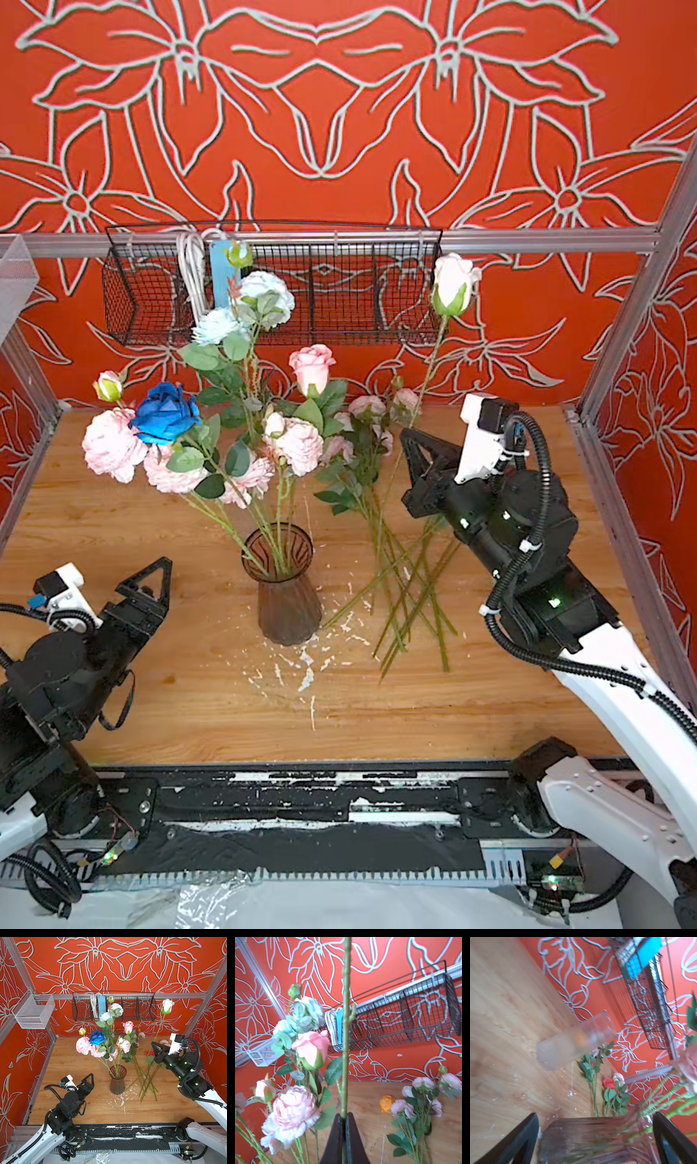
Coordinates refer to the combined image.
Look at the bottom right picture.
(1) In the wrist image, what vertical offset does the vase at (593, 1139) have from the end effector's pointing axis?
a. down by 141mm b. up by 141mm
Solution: a. down by 141mm
